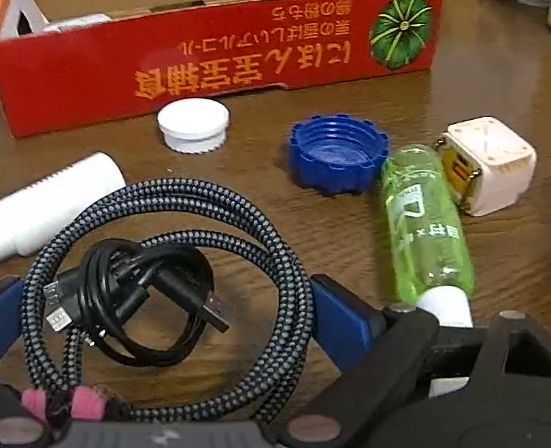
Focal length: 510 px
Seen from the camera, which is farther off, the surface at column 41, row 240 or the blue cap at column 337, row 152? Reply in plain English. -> The blue cap at column 337, row 152 is further.
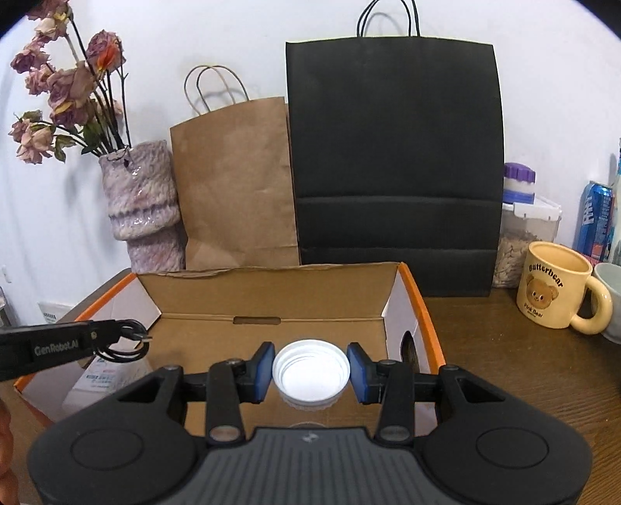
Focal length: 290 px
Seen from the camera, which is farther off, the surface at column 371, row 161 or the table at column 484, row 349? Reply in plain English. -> The surface at column 371, row 161 is further.
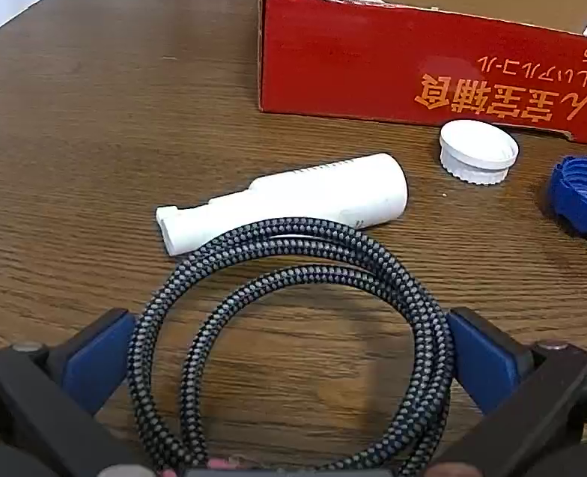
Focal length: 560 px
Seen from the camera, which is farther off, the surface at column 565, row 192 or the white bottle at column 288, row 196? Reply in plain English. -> The surface at column 565, row 192 is further.
